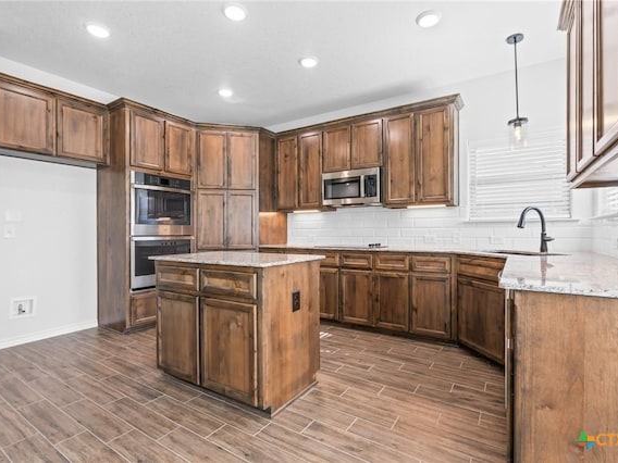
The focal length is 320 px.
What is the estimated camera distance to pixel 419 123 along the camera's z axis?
3.58 metres

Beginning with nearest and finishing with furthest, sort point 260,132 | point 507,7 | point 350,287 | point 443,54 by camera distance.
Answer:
point 507,7
point 443,54
point 350,287
point 260,132

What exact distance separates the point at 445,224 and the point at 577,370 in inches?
114

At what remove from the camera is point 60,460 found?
1.64m

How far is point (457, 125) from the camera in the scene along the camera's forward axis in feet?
11.7

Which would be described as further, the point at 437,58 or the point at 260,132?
the point at 260,132

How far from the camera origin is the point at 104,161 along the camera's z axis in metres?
3.82

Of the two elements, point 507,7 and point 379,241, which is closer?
point 507,7

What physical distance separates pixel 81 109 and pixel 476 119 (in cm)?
445

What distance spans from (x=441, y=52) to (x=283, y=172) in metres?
2.58

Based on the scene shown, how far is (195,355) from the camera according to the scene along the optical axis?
2.26m

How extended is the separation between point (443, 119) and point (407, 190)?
34.0 inches

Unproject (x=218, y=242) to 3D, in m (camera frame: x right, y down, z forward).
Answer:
(-1.28, 0.16, 4.55)

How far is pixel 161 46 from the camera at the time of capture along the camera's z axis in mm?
2998

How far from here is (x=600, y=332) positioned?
3.20ft

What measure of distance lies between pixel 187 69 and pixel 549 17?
3.39 metres

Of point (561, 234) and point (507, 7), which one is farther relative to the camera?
point (561, 234)

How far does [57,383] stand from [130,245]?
1568 millimetres

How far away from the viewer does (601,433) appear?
3.20 ft

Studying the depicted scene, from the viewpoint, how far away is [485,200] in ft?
11.6

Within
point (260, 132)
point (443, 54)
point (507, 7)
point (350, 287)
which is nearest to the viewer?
point (507, 7)

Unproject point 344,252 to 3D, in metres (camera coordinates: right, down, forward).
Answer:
(0.43, 0.26, 3.79)

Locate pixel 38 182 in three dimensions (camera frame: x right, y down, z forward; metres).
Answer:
(-2.94, -0.54, 3.57)
